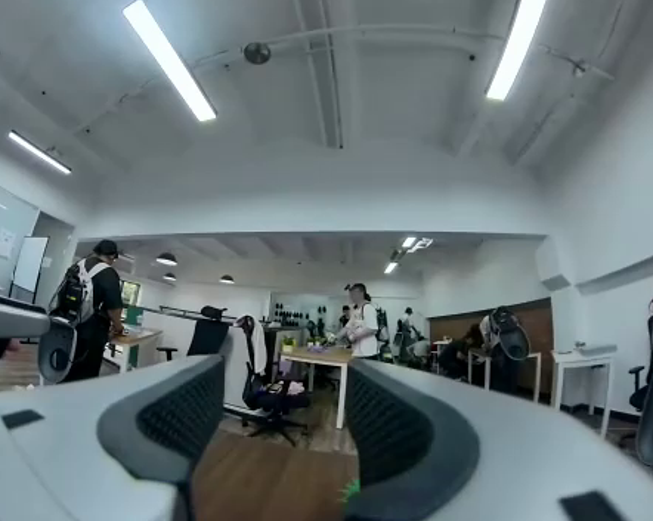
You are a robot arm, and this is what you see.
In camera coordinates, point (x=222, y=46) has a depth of 155.9 centimeters.
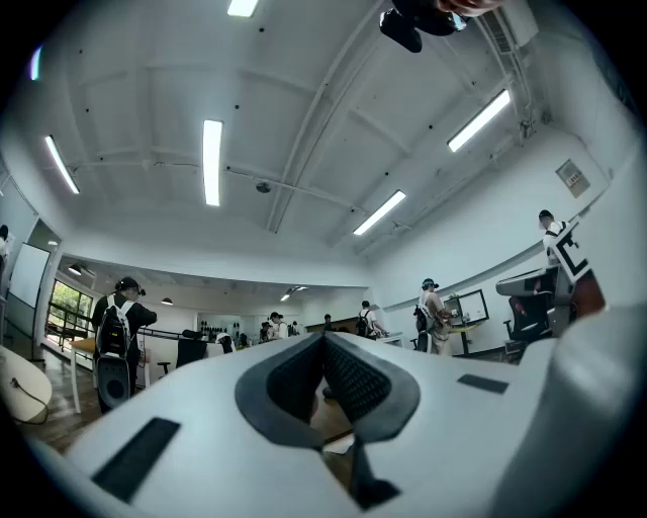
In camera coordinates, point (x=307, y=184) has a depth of 247.8 centimeters.
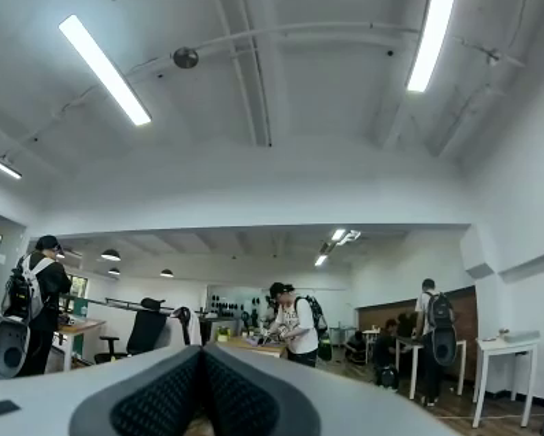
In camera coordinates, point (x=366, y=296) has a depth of 538.7 centimeters.
